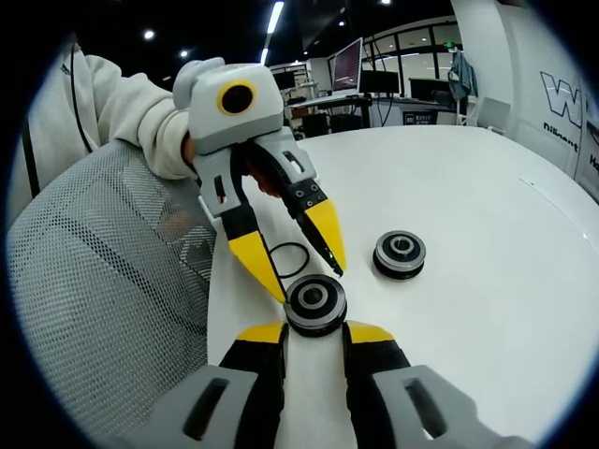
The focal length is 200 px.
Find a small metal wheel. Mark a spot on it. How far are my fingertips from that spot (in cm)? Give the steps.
Where the fingertips would meet: pixel (314, 320), depth ≈ 12.5 cm
Small metal wheel: pixel (314, 308), depth ≈ 11.6 cm
Forward = object depth − fingertip depth = 11.6 − 12.5 = -0.9 cm
Right of the fingertips ≈ 0.0 cm
Down from the fingertips ≈ -1.4 cm
Distance = √(forward² + right² + down²) = √((-0.9)² + 0.0² + (-1.4)²) = 1.7 cm
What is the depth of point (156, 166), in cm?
19.8
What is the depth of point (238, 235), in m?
0.118
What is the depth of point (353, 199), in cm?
24.1
